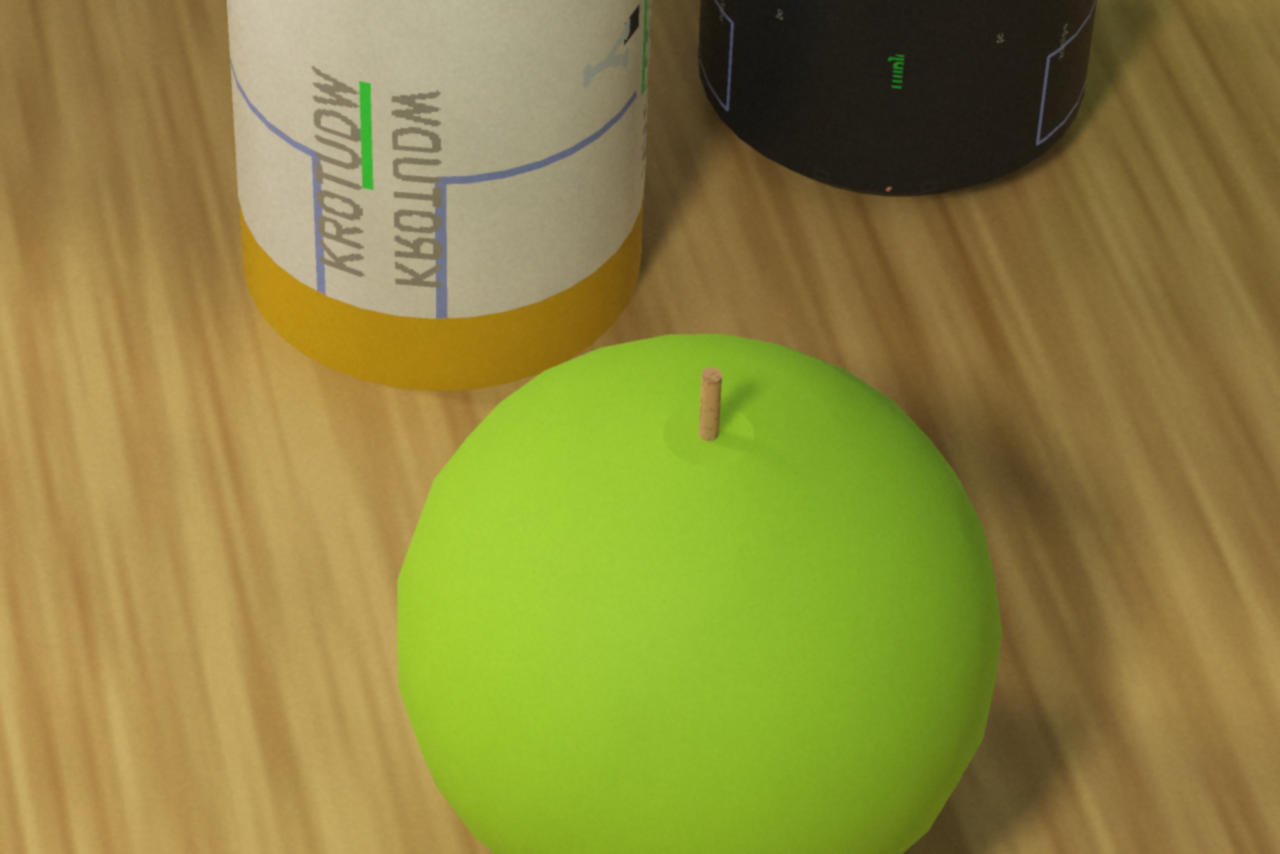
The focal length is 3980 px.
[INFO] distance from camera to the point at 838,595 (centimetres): 47.9
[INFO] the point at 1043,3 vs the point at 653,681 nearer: point at 653,681
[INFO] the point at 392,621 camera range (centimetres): 56.2
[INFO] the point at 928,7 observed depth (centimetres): 59.4
